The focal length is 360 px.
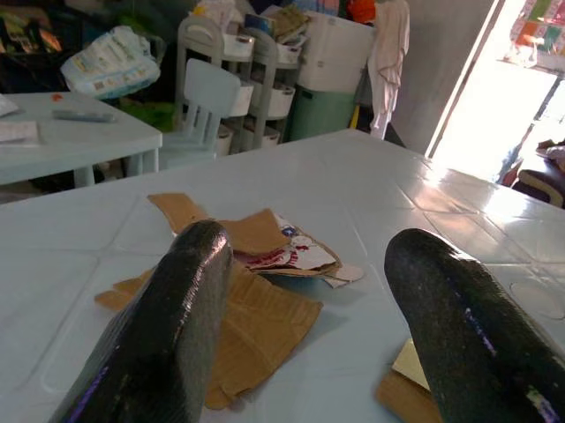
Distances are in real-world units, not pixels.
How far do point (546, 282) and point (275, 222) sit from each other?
28.9 centimetres

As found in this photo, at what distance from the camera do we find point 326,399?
0.194 metres

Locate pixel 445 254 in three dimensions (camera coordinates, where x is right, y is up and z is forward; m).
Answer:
(0.038, -0.010, 0.083)

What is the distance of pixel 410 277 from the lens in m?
0.090

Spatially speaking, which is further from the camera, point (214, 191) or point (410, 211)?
point (410, 211)

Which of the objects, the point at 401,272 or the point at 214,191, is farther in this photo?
the point at 214,191

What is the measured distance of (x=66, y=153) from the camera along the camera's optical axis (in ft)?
3.016

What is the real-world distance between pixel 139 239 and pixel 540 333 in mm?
264

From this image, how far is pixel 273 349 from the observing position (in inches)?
8.17

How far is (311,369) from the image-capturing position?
0.208 m

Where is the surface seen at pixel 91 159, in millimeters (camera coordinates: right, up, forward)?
(-519, 135, 972)

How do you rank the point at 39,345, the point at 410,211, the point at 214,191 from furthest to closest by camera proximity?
the point at 410,211 → the point at 214,191 → the point at 39,345

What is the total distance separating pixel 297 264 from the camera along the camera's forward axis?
0.896 feet

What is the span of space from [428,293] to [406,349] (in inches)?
6.75

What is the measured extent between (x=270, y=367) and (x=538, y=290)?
0.297m

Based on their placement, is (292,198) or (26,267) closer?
(26,267)

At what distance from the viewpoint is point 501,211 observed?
52.9cm

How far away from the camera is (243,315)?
0.730 feet

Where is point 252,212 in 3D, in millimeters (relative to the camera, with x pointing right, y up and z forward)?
(-29, -3, 351)

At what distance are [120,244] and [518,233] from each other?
1.565ft

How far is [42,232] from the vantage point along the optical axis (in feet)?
0.842

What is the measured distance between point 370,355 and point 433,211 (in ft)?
0.955

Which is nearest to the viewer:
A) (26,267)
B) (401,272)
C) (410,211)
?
(401,272)
